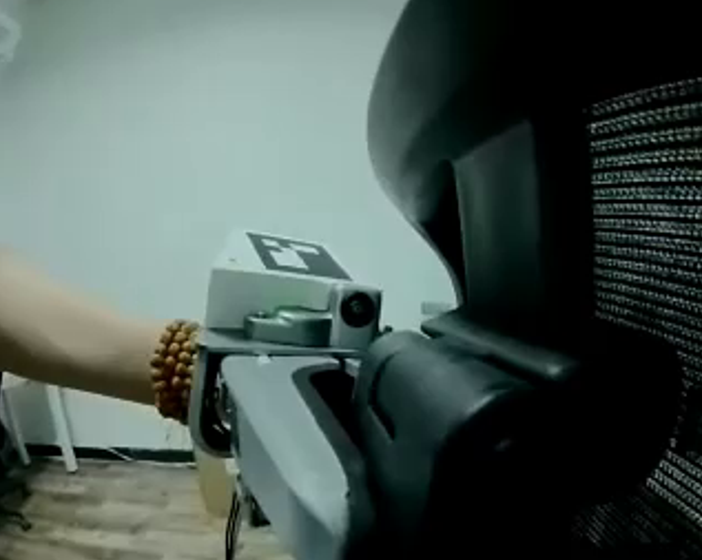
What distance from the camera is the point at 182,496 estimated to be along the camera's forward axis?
61.61 inches

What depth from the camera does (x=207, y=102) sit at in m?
1.984

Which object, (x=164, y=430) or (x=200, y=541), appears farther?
(x=164, y=430)

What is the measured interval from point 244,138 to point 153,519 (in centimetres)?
212.9

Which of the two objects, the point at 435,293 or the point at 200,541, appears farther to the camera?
the point at 435,293

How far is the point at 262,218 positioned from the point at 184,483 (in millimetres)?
1628

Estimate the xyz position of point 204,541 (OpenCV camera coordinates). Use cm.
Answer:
(-74.8, 115.0, 121.5)

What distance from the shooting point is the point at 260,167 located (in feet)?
6.504

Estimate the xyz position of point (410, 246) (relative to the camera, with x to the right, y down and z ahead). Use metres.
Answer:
(0.338, -0.198, 1.961)

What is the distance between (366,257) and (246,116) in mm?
1089

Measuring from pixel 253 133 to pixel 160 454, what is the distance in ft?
6.783

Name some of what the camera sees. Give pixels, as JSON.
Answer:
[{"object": "black support post", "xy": [492, 465]}]

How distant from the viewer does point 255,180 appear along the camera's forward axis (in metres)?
1.979

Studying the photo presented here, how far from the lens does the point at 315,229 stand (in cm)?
197.8

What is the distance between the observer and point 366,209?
198.0 cm

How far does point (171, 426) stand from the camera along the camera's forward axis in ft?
6.453

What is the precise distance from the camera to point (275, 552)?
45.58 inches
